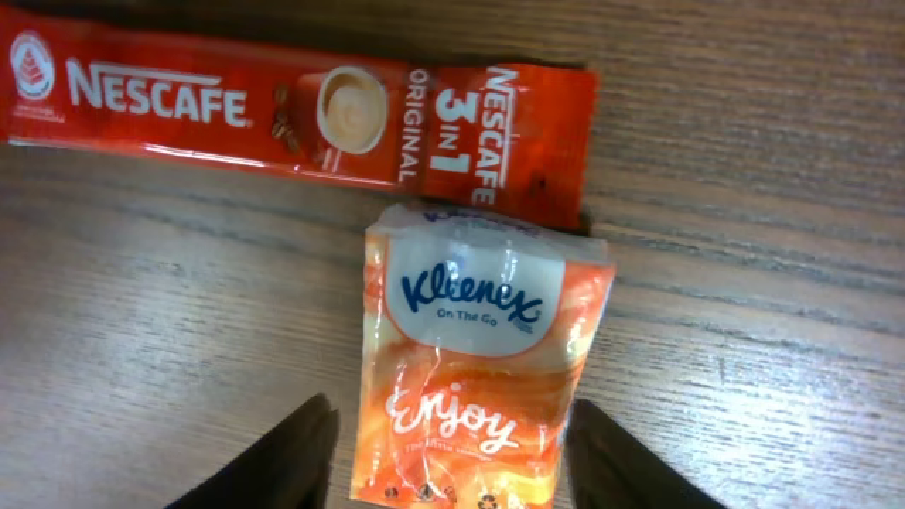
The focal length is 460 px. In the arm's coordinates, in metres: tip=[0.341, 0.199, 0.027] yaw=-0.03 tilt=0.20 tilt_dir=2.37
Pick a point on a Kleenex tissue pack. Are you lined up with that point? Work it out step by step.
Kleenex tissue pack: at (488, 373)
Where the gripper would land: (453, 398)
Gap right in the image ~ 0.008 m
Gap up in the image ~ 0.007 m
Image right, in the arm's axes = (cos(yaw), sin(yaw)) = (cos(-0.03), sin(-0.03)) = (1.000, -0.030)
Image up, in the arm's axes = (-sin(yaw), cos(yaw)) = (0.030, 1.000)
Move = gap right * image right + gap up * image up = 0.008 * (1.000, -0.030) + 0.007 * (0.030, 1.000) = (0.008, 0.007) m
New position = tip + move = (0.341, 0.199) + (0.008, 0.007) = (0.349, 0.206) m
Distance to move = sqrt(0.008**2 + 0.007**2) = 0.011 m
Lined up (within 0.02 m)? 0.011 < 0.02, so yes
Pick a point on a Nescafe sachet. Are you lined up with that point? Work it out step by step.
Nescafe sachet: at (299, 105)
Where the gripper would land: (453, 398)
Gap right in the image ~ -0.039 m
Gap up in the image ~ 0.063 m
Image right, in the arm's axes = (cos(yaw), sin(yaw)) = (cos(-0.03), sin(-0.03)) = (1.000, -0.030)
Image up, in the arm's axes = (-sin(yaw), cos(yaw)) = (0.030, 1.000)
Move = gap right * image right + gap up * image up = -0.039 * (1.000, -0.030) + 0.063 * (0.030, 1.000) = (-0.037, 0.064) m
New position = tip + move = (0.341, 0.199) + (-0.037, 0.064) = (0.304, 0.263) m
Distance to move = sqrt((-0.037)**2 + 0.064**2) = 0.074 m
Lined up (within 0.02 m)? 0.074 >= 0.02, so no
